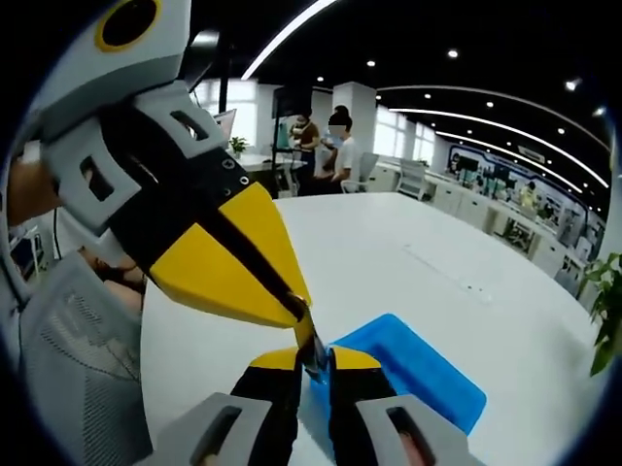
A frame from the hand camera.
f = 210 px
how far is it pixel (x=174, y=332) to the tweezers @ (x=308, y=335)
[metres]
~0.248 m
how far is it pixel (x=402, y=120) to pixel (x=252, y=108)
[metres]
~3.745 m
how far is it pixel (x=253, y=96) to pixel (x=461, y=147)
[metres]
~5.805 m
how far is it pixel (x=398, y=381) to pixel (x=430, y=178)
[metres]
~2.931 m
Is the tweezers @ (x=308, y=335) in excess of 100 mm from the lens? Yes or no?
no
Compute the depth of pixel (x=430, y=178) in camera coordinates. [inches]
Roughly 95.8 in from the viewpoint.
